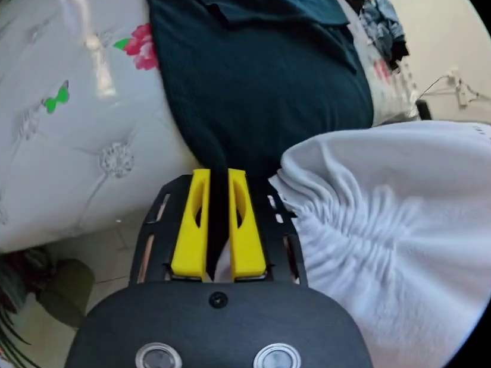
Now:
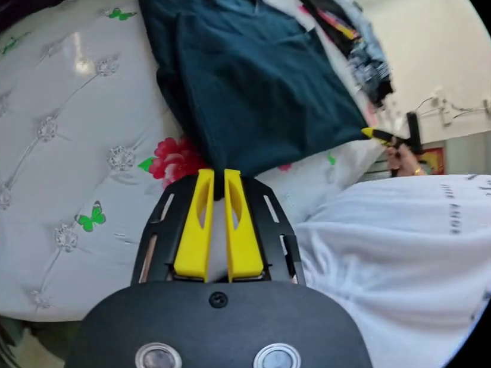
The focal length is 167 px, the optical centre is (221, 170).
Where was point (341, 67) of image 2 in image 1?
[352, 18]
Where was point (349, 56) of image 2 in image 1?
[360, 11]
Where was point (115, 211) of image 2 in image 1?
[80, 89]
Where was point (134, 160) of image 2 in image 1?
[110, 42]
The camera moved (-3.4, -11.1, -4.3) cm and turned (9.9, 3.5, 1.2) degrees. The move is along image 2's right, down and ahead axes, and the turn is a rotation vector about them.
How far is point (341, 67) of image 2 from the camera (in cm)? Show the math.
In image 1: (352, 18)
Lens distortion: too large to triangulate
Depth ≈ 52.4 cm
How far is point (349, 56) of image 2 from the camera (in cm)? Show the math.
In image 1: (360, 11)
Lens distortion: too large to triangulate
Depth ≈ 57.1 cm
